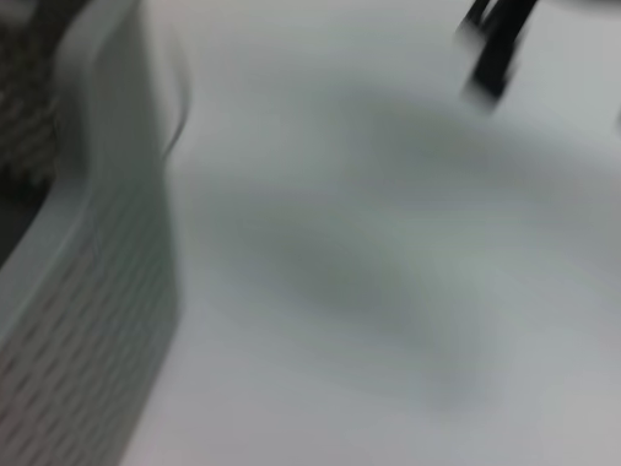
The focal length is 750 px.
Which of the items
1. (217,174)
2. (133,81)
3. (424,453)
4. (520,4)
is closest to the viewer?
(133,81)

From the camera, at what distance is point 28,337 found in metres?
0.182

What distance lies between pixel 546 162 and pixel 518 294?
3.45 inches

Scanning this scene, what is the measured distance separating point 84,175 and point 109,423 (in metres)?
0.111

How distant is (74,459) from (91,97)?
0.123 m

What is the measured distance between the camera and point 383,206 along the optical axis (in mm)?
378

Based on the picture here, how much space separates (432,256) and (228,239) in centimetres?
9.9

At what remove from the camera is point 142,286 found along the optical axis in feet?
0.829

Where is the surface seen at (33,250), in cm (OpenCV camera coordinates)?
(-6.3, 0.4, 17.2)

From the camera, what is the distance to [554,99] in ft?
1.405

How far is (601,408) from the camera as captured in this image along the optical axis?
318mm

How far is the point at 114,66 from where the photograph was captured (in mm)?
183

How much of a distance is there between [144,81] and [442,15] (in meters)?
0.308

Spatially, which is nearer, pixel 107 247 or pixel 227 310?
pixel 107 247

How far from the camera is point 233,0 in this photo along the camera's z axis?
0.472 metres

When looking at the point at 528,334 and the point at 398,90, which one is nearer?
the point at 528,334

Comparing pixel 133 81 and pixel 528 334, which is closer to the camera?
pixel 133 81

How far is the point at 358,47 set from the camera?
0.450 m

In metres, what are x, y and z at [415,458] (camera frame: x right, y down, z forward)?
(0.043, 0.092, 0.303)

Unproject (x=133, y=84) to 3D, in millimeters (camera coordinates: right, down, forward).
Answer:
(-47, -40, 200)

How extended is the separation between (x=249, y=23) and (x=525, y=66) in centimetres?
16.7

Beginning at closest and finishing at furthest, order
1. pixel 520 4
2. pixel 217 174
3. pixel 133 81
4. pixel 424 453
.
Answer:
1. pixel 133 81
2. pixel 520 4
3. pixel 424 453
4. pixel 217 174

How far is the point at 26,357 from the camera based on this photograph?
0.184 m
